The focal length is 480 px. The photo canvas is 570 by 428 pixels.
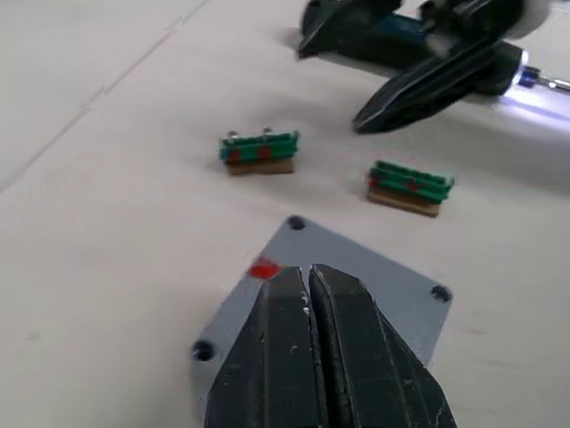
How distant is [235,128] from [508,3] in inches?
6.36

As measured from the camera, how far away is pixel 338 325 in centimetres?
6.9

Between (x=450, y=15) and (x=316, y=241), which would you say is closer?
(x=316, y=241)

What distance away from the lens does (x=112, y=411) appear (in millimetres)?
172

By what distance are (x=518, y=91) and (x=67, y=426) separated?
374 mm

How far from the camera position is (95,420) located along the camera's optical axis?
0.169 metres

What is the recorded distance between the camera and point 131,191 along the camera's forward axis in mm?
257

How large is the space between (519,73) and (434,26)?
12.1 centimetres

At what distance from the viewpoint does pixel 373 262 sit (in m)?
0.181

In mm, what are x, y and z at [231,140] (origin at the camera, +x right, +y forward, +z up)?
(-31, 273, 41)

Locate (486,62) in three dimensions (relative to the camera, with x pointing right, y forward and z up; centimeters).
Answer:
(11.2, 27.7, 8.4)

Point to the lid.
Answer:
(366, 270)

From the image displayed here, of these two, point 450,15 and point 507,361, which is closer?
point 507,361

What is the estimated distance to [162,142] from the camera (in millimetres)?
289

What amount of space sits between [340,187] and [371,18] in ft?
0.343

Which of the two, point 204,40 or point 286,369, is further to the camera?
point 204,40

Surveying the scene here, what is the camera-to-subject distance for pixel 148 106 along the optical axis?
0.311m

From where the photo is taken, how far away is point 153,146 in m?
0.285
